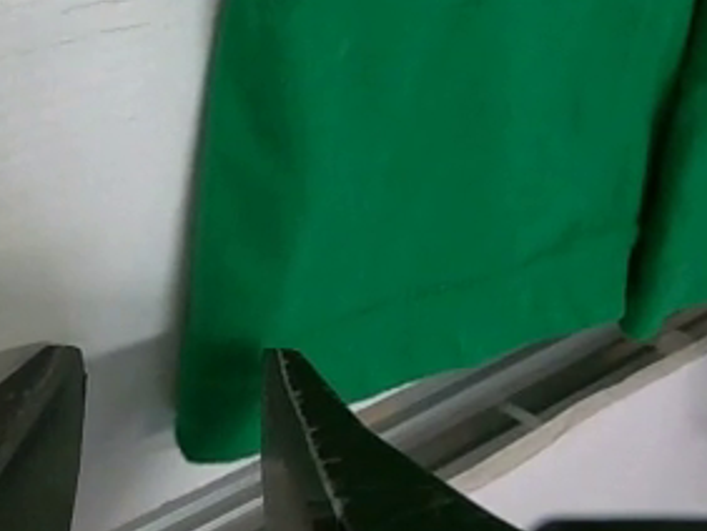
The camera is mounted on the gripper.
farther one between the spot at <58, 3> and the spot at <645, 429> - the spot at <645, 429>
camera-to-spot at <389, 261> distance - 7 in
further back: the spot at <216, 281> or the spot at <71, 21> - the spot at <216, 281>
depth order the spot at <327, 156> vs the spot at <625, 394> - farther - the spot at <625, 394>
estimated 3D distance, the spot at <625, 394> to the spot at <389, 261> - 5 in
